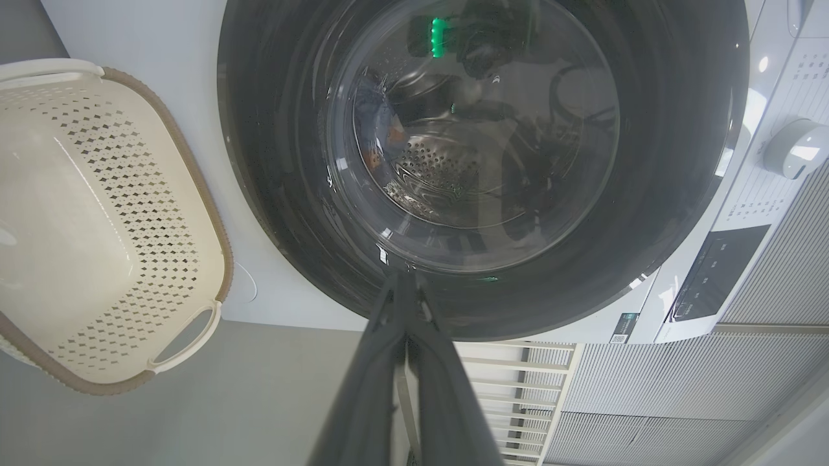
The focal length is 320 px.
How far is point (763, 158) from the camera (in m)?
0.289
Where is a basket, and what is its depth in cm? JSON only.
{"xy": [116, 261], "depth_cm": 41.0}
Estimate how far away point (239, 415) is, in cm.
62.8
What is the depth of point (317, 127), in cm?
32.4
